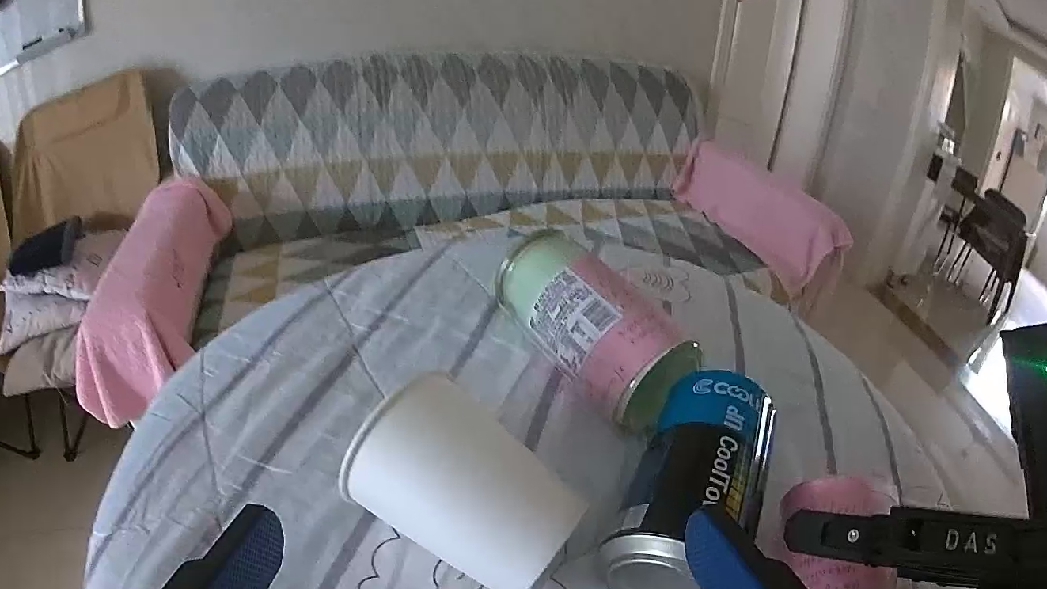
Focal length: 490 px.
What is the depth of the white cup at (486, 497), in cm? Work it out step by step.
Real size ≈ 9.0 cm
Edge pixels: (367, 417), (566, 552)
Size in the image = √((566 − 367)² + (552 − 417)²) = 240 px
Distance = focal length × real size ÷ size in the image = 490 × 9.0 ÷ 240 = 18.4 cm
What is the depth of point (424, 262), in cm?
39.6
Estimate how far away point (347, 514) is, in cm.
22.3
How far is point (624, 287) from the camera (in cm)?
26.9
